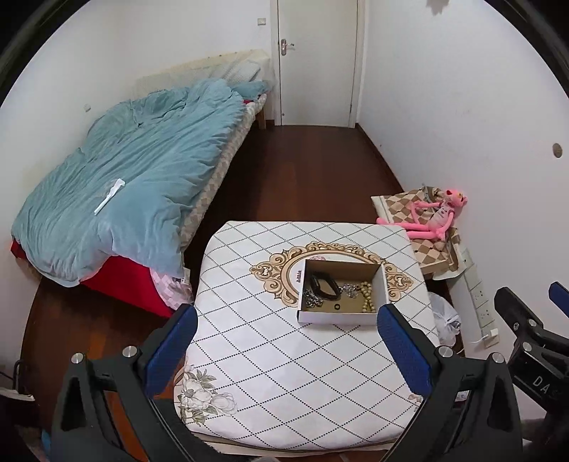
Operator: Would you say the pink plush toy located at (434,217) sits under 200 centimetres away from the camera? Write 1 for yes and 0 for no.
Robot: 1
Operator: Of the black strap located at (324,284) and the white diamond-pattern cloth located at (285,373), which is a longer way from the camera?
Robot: The black strap.
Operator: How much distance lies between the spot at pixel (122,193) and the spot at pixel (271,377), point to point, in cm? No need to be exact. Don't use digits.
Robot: Fifty-nine centimetres.
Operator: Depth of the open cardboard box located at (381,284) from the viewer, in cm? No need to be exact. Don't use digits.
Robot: Forty-four centimetres.
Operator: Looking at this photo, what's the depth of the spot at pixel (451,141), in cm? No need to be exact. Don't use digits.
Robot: Seventy-five centimetres.
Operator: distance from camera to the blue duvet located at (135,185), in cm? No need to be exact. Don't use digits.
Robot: Fifty centimetres.
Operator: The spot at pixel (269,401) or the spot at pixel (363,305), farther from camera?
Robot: The spot at pixel (363,305).
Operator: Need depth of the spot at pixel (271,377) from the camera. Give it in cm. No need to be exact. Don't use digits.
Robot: Thirty-seven centimetres.
